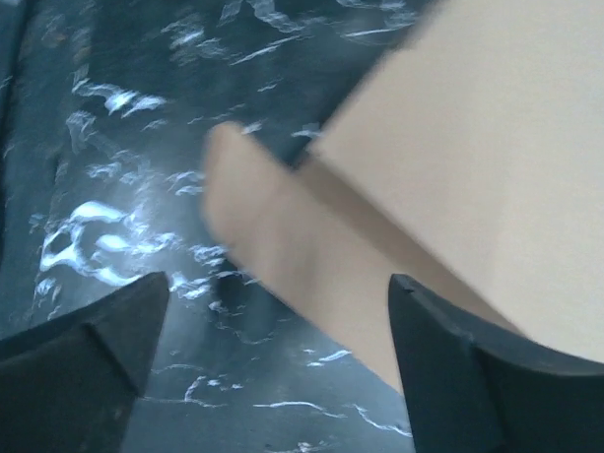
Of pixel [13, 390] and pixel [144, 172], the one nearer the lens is pixel [13, 390].
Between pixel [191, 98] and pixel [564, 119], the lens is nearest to pixel [564, 119].
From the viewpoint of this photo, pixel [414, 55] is 0.190 meters away.
